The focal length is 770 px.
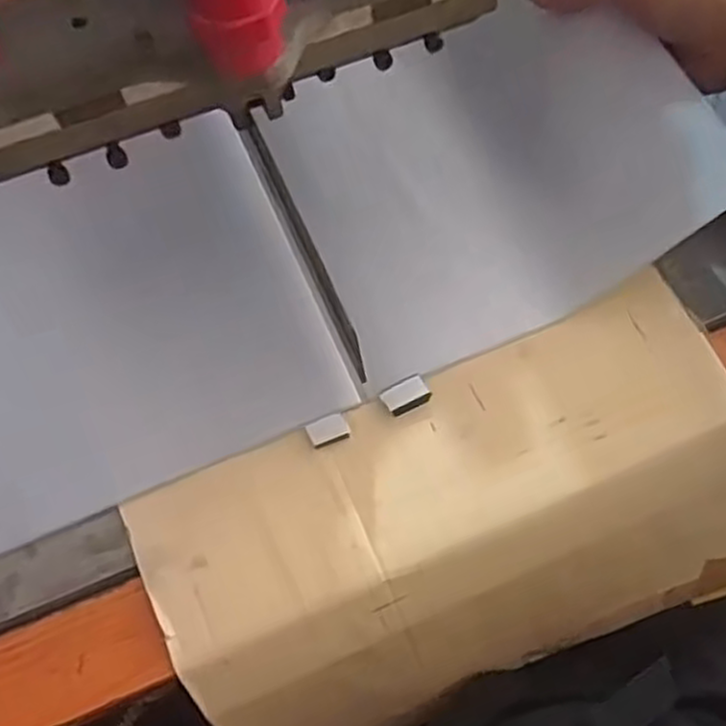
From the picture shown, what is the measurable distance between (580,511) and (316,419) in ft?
0.463

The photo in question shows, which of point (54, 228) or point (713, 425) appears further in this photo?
point (54, 228)

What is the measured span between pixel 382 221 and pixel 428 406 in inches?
4.66

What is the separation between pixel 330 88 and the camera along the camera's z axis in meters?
0.478

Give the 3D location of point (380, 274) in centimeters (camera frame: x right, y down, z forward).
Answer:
(1.0, -4.8, 42.6)

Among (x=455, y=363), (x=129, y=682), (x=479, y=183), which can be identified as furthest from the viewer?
(x=479, y=183)

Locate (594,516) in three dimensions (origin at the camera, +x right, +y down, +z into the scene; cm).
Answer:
(11.8, 7.8, 38.0)

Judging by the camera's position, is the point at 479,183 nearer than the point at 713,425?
No

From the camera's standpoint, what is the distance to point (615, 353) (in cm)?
39.6

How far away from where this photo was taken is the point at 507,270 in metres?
0.420

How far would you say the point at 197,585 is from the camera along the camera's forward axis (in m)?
0.359

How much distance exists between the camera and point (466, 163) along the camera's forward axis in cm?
45.0

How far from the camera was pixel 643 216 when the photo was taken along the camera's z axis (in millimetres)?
409

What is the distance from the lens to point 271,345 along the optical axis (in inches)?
17.36

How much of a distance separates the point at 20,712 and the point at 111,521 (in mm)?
90

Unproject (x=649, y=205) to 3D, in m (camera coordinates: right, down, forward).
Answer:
(0.154, -0.083, 0.408)

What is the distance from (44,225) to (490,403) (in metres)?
0.274

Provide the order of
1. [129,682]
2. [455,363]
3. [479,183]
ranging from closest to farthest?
[129,682] < [455,363] < [479,183]

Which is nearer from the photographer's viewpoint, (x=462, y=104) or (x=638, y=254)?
(x=638, y=254)

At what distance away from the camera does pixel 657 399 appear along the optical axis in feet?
1.253

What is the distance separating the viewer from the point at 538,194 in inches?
17.07

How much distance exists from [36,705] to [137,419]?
0.473 feet

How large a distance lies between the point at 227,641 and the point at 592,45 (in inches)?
14.47
